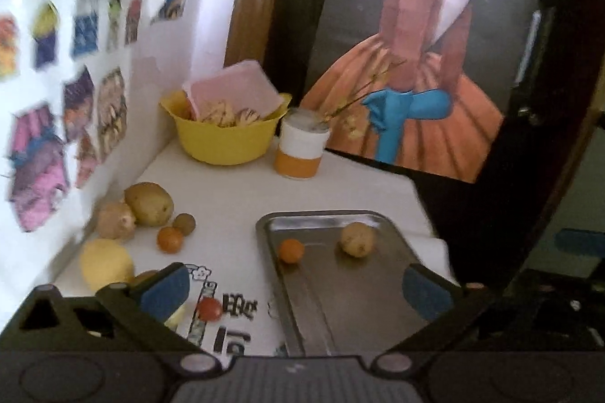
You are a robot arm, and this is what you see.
camera to the metal tray distance pls
Give it in cm. 43.9 centimetres
Width of the orange-and-white cup please. Give it in cm. 7.7 centimetres
Estimate the distance that separates the yellow bowl at [226, 138] and the red cherry tomato at [209, 309]. Give it in cm. 27.4 centimetres
Which one's nearer, the potato or the yellow bowl? the potato
I'm trying to figure out if the lemon or the knobbly root is closer to the camera. Which? the lemon
